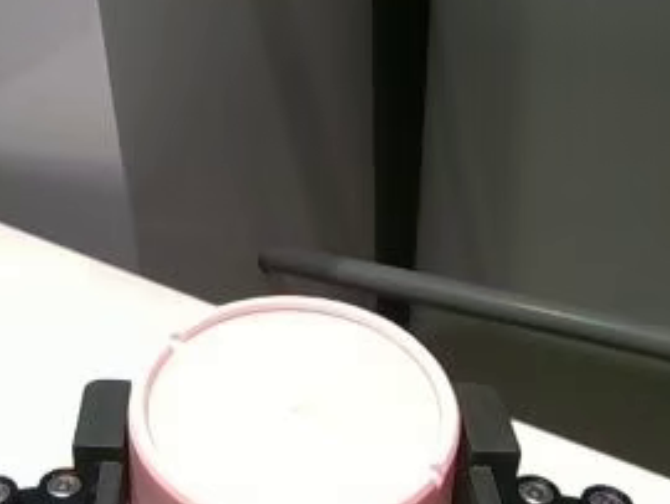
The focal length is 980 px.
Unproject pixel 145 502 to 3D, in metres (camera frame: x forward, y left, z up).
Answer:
(0.156, 0.031, -0.041)

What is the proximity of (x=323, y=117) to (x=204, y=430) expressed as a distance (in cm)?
72.0

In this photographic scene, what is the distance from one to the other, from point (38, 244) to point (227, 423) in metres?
0.465

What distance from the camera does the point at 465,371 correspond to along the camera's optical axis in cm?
101.2

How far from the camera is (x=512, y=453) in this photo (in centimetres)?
16.4

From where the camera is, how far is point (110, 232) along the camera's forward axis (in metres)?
0.653

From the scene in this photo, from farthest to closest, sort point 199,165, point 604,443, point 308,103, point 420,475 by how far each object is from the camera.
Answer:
point 604,443 > point 308,103 > point 199,165 > point 420,475

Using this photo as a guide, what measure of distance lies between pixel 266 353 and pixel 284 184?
25.65 inches

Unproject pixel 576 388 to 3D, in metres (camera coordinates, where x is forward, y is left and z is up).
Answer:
(0.948, -0.226, -0.130)

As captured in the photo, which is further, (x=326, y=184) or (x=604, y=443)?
(x=604, y=443)

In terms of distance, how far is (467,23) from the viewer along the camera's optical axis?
33.98 inches

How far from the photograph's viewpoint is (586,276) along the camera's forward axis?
90.6 centimetres

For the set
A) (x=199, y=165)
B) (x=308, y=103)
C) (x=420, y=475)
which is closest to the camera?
(x=420, y=475)

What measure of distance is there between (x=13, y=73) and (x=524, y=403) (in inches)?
23.67

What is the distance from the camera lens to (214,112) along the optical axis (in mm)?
704

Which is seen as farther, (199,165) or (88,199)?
(199,165)

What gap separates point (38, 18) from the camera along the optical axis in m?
0.594

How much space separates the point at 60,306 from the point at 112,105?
0.138 metres

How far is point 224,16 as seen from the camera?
69.2 cm

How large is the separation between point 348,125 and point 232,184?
0.201 m

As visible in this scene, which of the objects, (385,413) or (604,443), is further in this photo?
(604,443)

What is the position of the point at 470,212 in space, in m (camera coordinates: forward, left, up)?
(0.937, -0.124, 0.036)

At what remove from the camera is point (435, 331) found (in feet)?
3.289
